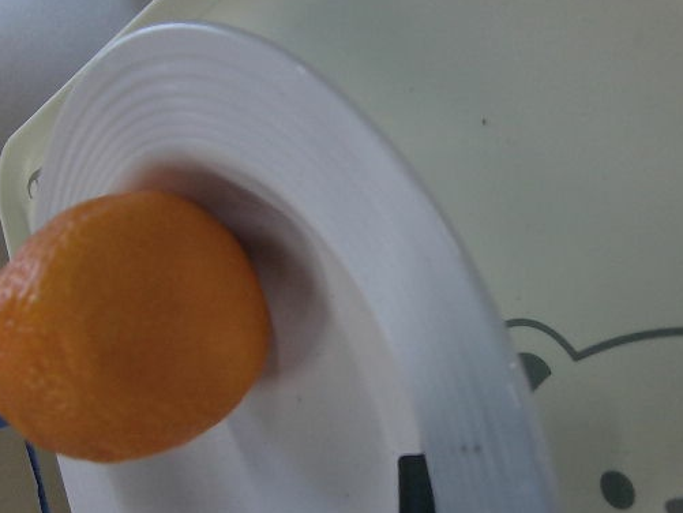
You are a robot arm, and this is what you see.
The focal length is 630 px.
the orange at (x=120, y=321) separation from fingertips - 9.3 centimetres
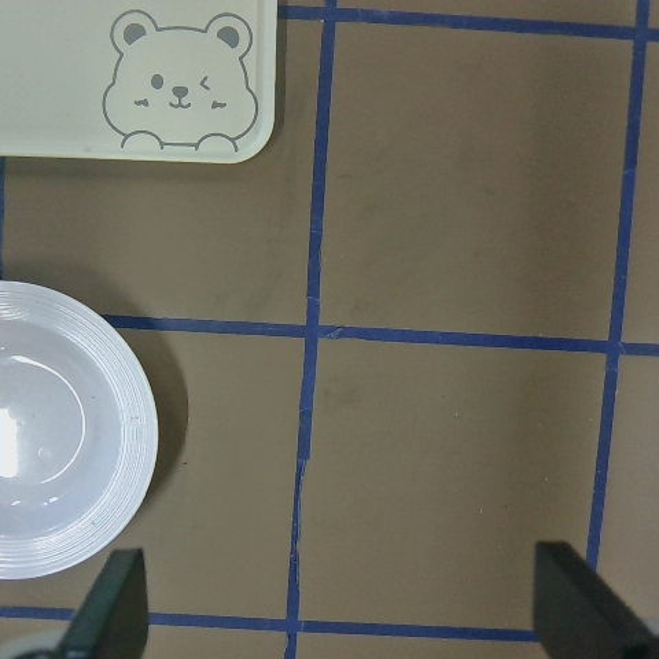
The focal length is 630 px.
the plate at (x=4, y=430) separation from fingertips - 41.0 centimetres
